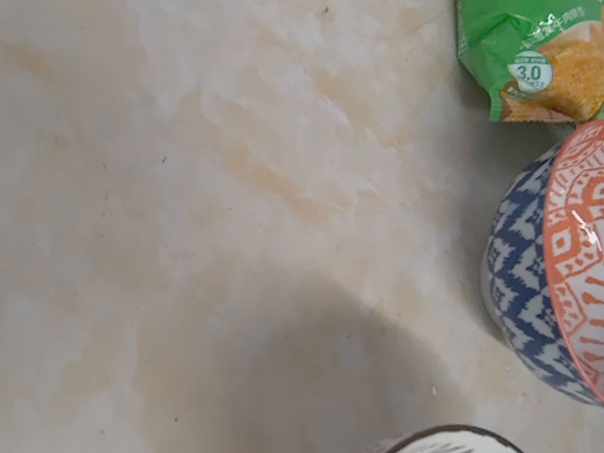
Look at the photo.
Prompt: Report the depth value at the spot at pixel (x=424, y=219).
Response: approx. 288 mm

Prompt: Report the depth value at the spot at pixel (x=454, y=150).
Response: approx. 309 mm

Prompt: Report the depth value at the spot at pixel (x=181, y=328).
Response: approx. 207 mm

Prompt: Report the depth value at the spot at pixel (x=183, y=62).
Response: approx. 223 mm

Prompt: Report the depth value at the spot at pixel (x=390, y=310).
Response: approx. 266 mm

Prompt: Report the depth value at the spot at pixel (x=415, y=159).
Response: approx. 291 mm

